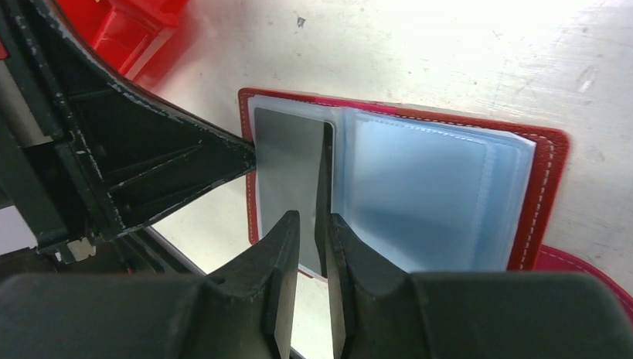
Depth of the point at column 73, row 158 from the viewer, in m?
0.130 metres
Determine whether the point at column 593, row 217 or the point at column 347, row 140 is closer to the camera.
the point at column 593, row 217
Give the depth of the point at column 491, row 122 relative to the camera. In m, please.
0.115 metres
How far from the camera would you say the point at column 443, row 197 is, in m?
0.127 metres
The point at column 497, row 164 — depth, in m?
0.111 metres
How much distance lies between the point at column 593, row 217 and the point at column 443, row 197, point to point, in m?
0.046 metres
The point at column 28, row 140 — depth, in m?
0.116 metres
